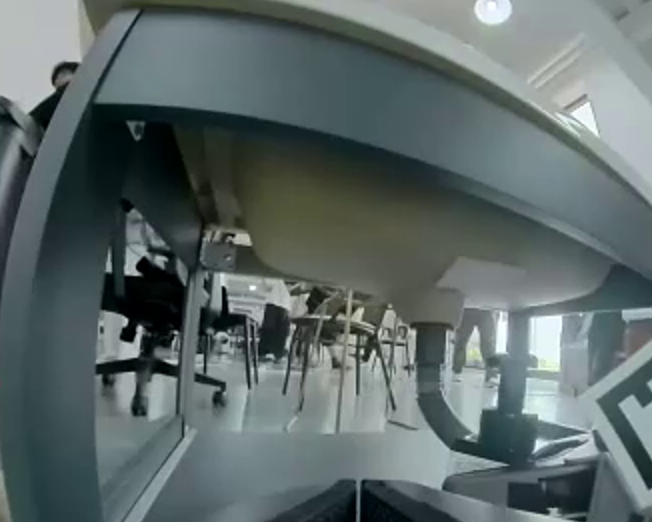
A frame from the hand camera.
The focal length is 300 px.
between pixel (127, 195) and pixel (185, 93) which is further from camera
Pixel (127, 195).
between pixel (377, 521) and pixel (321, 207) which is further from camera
Pixel (321, 207).
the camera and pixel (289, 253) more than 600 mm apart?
Nope.
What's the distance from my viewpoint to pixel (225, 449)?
338 mm.
